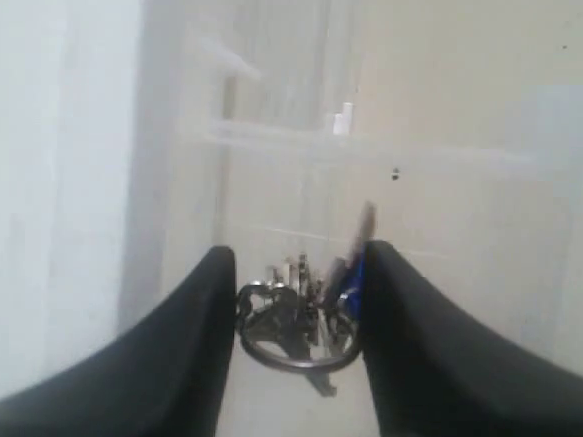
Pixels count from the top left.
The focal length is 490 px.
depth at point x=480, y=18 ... 31.2 cm
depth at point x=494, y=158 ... 31.0 cm
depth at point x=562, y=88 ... 29.8 cm
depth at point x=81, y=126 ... 39.3 cm
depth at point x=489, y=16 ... 31.0 cm
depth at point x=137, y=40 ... 38.1 cm
